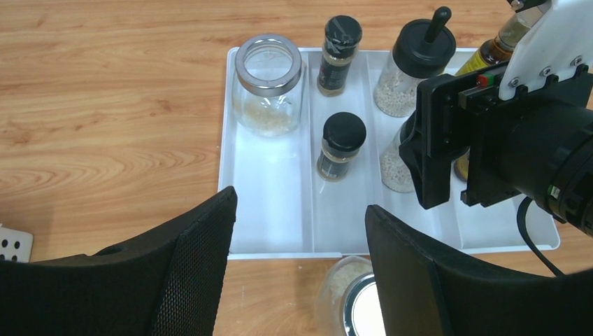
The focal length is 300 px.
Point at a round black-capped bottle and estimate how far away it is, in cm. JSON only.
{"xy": [345, 129], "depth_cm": 28.6}
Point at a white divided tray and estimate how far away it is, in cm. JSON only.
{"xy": [299, 211], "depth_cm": 36.5}
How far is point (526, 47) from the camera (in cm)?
15.4
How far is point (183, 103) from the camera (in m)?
0.412
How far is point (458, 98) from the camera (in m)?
0.182
